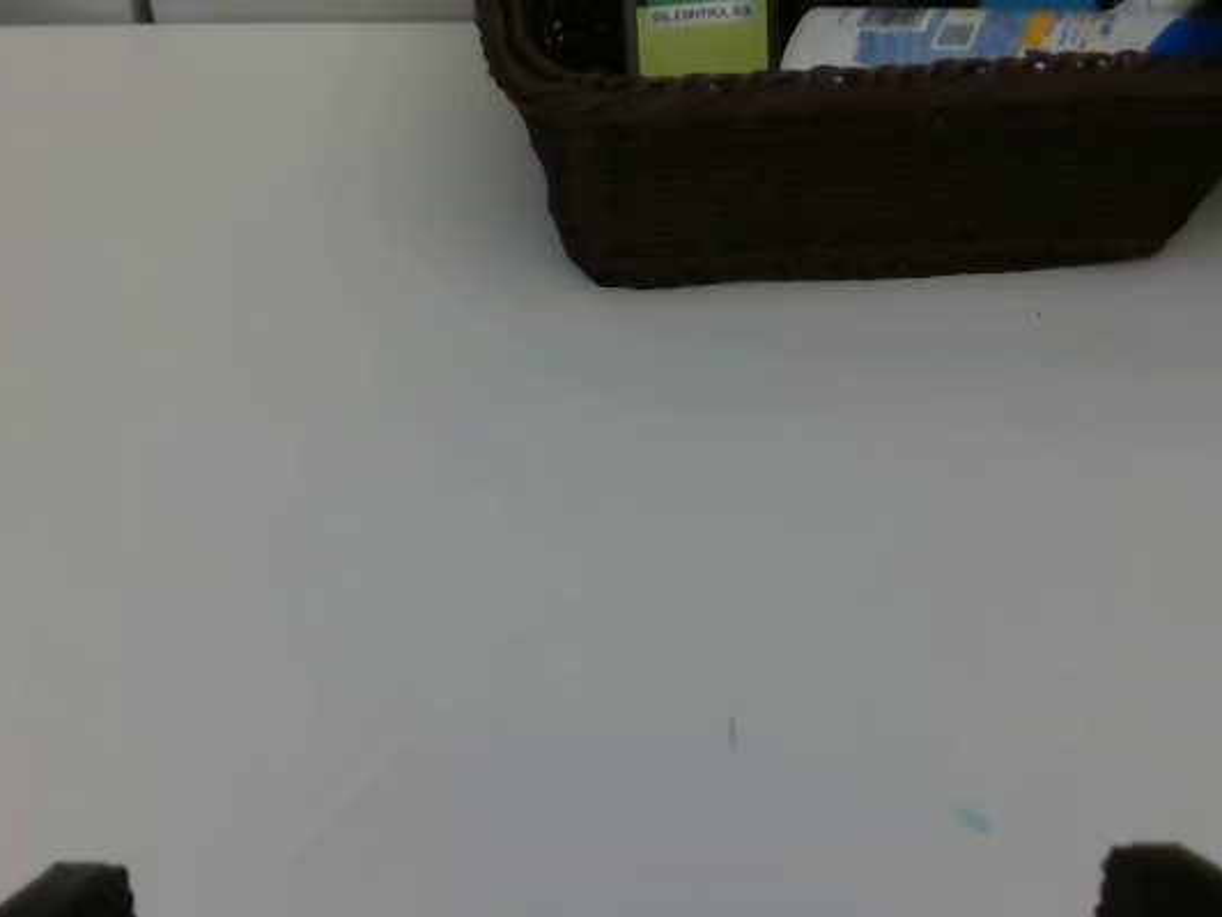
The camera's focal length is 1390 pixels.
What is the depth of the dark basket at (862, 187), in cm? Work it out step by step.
Actual size: about 26.7 cm
Edges: (529, 137), (1214, 186)
Apparent size = sqrt((1214 - 529)^2 + (186 - 137)^2) = 687 px
Distance = focal length * actual size / apparent size = 1390 * 26.7 / 687 = 54.0 cm
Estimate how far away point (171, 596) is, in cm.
48.2
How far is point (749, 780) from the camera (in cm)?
44.3
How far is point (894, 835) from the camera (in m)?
0.432
